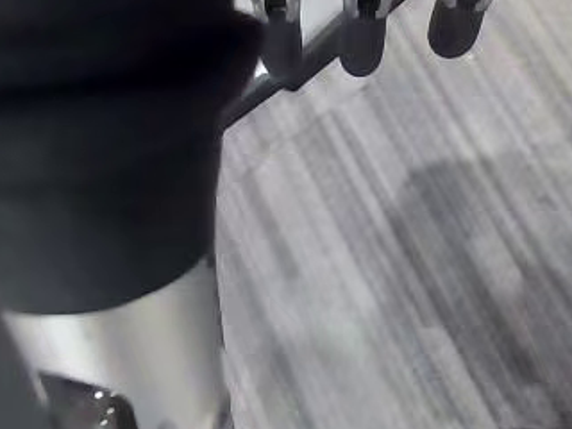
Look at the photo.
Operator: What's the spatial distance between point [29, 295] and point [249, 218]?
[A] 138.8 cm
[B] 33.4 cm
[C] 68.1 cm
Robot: [C]
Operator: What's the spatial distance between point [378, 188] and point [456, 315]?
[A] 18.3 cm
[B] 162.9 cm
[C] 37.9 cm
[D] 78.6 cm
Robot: [A]
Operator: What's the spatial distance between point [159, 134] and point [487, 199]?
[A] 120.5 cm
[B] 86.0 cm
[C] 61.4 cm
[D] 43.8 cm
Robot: [C]
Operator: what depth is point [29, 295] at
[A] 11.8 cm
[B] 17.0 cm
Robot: [A]
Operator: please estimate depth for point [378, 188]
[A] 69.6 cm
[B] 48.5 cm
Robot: [A]
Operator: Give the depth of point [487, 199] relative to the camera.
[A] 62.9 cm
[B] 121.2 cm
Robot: [A]
